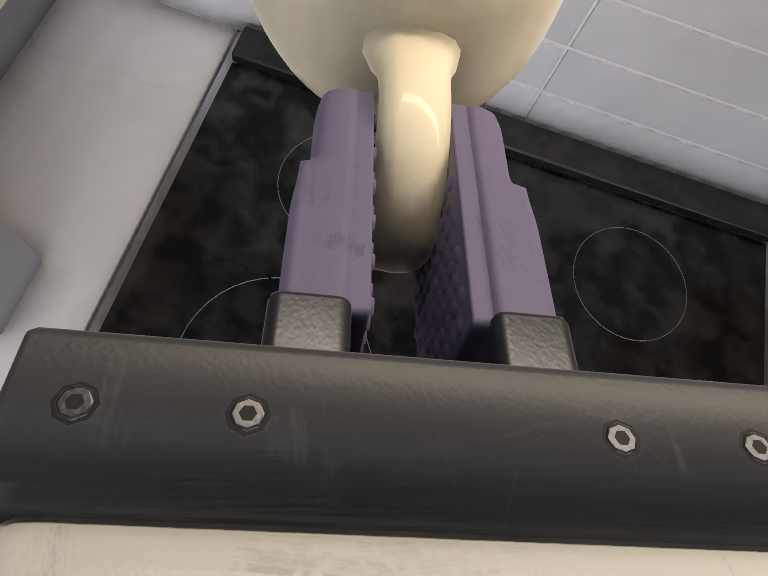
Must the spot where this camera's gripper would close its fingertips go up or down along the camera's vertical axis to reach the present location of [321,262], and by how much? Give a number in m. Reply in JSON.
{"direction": "down", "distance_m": 0.023}

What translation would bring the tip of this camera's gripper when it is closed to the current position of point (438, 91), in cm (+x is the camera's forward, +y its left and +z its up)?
(-2.2, -0.7, 1.0)

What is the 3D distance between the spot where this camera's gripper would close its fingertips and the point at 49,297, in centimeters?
63.7

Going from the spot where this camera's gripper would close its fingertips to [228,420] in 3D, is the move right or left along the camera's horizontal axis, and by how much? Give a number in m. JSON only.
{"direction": "left", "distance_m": 0.019}

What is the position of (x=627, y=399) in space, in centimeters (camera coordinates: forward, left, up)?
(7.2, -3.0, -1.4)

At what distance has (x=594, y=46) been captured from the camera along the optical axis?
0.679 meters

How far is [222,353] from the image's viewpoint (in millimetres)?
67

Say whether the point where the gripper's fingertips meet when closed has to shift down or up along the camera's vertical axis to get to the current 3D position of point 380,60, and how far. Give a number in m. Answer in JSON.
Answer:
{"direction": "up", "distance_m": 0.017}

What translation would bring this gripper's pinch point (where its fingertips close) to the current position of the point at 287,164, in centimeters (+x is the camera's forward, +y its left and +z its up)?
(61.1, 12.6, 13.1)

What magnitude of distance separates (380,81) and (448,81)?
0.51 inches

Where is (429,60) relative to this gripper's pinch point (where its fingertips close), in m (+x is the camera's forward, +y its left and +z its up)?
(-0.019, -0.006, 0.017)

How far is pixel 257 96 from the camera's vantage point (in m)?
0.768

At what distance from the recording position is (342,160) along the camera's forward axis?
0.322 ft

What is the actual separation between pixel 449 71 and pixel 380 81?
14mm

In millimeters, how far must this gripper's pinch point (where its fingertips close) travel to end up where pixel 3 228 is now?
576

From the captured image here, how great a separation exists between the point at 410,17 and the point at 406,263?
0.156ft

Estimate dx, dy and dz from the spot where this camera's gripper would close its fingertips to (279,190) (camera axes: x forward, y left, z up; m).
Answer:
(0.596, 0.134, 0.096)

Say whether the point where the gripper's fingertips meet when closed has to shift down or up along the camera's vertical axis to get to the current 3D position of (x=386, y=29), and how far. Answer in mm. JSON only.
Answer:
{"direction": "up", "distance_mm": 24}

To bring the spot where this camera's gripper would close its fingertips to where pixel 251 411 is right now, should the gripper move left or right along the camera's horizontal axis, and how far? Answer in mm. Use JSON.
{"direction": "left", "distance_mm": 17}

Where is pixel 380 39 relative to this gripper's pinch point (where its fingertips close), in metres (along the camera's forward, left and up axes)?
(-0.015, 0.003, 0.022)
